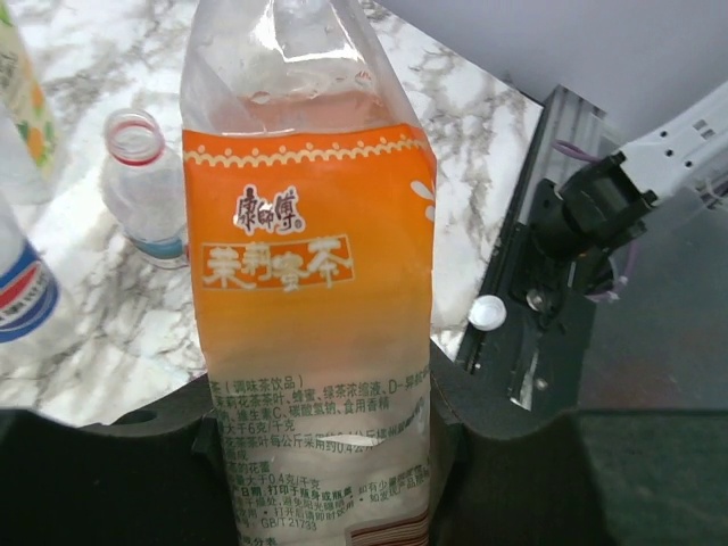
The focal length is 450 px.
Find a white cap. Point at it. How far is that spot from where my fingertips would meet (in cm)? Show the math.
Where the fingertips would meet: pixel (347, 335), depth ≈ 14.9 cm
White cap: pixel (486, 315), depth ≈ 48.8 cm
Forward = object depth - fingertip depth = 48.8 - 14.9 = 33.9 cm
Right of the fingertips ≈ 13.6 cm
Down from the fingertips ≈ 2.2 cm
Distance = √(forward² + right² + down²) = √(33.9² + 13.6² + 2.2²) = 36.6 cm
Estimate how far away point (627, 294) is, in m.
0.57
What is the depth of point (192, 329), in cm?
39.1
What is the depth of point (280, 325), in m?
0.07
